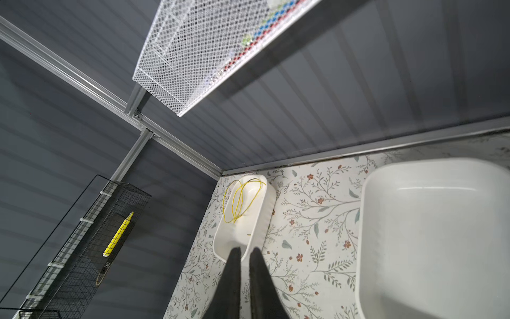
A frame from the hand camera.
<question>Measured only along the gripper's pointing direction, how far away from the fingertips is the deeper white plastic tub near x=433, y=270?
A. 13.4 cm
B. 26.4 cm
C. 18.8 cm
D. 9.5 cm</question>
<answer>D</answer>
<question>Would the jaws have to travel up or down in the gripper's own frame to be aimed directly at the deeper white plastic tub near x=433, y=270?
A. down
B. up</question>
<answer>A</answer>
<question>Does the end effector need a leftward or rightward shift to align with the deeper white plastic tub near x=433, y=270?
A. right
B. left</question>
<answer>A</answer>
